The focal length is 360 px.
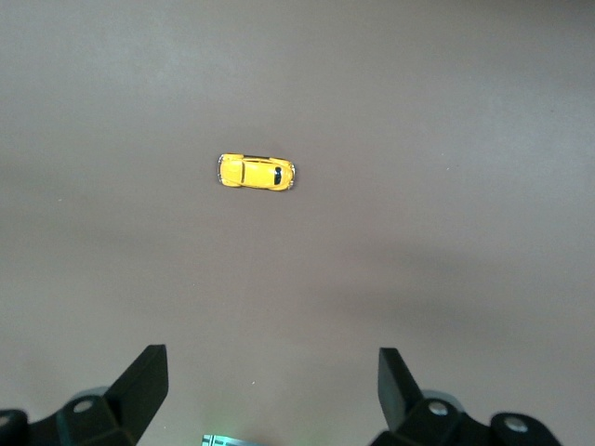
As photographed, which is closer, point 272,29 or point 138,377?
point 138,377

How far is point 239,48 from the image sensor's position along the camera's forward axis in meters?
0.504

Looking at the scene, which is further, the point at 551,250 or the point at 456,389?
the point at 456,389

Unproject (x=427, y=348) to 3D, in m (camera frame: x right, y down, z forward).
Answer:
(0.215, 0.210, 0.604)

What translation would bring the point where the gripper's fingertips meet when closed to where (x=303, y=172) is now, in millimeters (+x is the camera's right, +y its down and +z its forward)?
(16, -138, 379)

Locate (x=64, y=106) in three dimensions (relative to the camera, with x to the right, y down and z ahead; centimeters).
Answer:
(-34.7, -17.4, 52.5)

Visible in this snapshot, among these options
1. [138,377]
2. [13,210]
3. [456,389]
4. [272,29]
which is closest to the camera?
[138,377]

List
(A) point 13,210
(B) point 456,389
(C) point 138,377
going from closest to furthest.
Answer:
(C) point 138,377, (A) point 13,210, (B) point 456,389

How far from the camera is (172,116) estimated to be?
52.7cm

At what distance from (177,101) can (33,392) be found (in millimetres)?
578

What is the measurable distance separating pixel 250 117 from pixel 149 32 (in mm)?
182

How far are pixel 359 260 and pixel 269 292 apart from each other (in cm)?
15.4

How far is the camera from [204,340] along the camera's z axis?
609mm

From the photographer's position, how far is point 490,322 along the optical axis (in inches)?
23.28

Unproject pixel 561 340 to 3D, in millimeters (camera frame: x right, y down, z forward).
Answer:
(437, 195, 596)

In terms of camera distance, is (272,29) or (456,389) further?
(456,389)

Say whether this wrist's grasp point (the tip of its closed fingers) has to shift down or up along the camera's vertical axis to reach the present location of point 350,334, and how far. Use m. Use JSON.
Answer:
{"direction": "down", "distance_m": 0.124}

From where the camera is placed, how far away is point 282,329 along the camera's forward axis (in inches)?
23.67

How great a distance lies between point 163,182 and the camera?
54.9 cm

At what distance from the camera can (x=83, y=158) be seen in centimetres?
54.2

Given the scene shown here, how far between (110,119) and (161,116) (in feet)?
0.253

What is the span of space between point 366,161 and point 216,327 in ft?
1.199

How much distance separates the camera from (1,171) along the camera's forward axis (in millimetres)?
548

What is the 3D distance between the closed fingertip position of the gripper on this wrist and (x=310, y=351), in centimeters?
47.4

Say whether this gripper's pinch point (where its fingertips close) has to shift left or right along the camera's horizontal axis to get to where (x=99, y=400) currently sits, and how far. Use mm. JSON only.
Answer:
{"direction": "left", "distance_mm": 52}

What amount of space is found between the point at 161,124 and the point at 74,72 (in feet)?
0.463

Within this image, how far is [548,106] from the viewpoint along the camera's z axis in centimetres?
51.4
